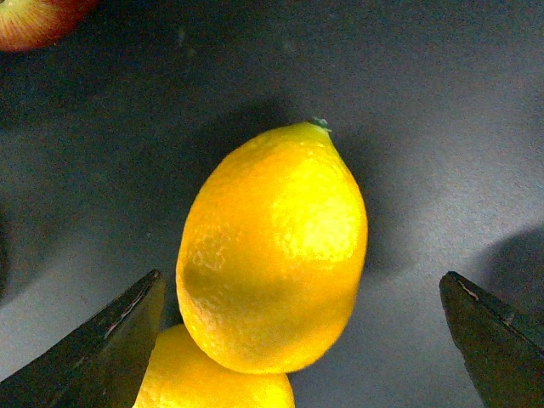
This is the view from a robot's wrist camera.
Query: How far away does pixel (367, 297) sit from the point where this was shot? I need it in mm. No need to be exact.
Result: 144
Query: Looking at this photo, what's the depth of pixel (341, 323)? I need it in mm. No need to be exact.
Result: 103
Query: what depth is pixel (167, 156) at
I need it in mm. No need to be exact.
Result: 145
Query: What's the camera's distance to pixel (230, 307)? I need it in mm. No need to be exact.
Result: 92
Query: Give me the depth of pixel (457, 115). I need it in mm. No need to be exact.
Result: 129
